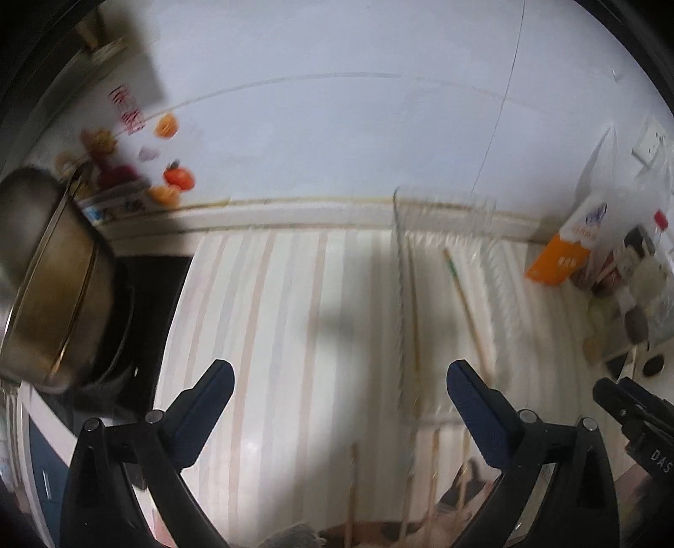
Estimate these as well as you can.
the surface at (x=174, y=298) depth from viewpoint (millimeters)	356
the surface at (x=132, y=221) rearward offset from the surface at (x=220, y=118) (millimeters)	161
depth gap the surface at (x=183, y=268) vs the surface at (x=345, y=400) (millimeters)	98
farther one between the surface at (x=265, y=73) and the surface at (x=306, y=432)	surface at (x=306, y=432)
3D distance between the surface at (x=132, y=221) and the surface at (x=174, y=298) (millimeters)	239
